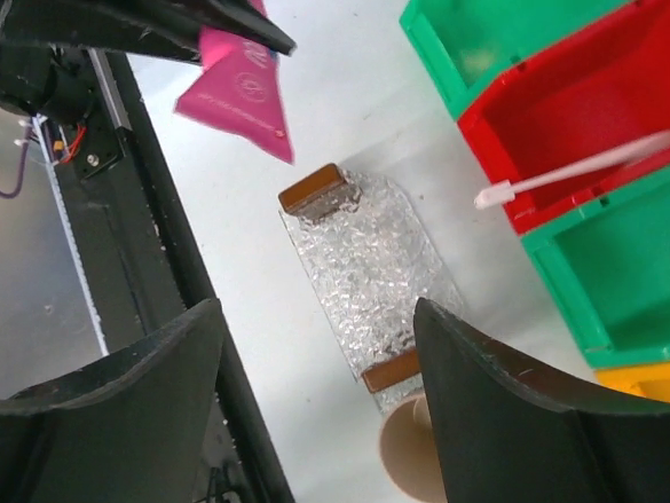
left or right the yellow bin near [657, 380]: Right.
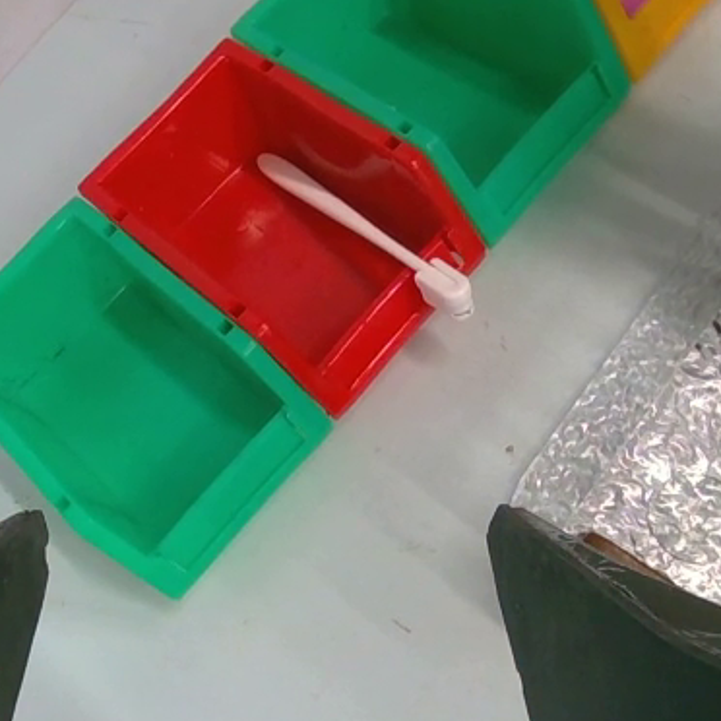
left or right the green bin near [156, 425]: Left.
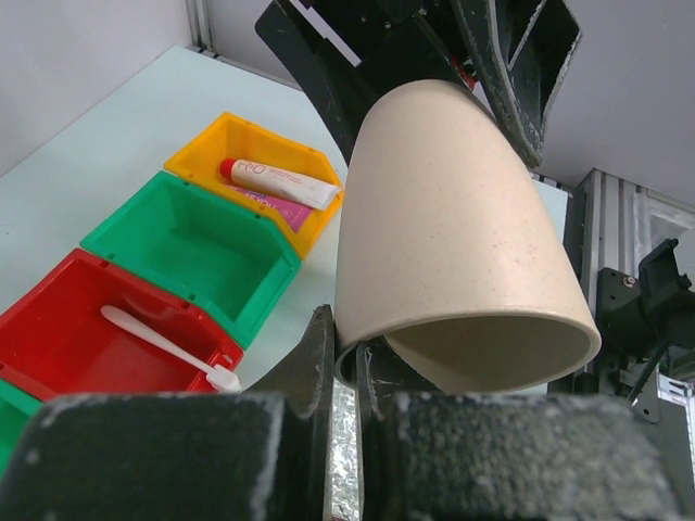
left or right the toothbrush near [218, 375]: Left.
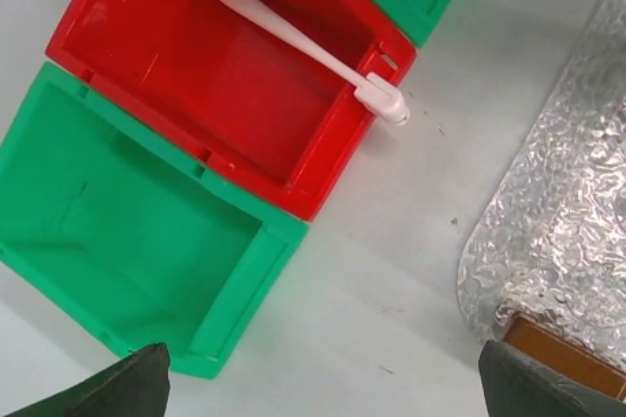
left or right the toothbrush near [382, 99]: Right.
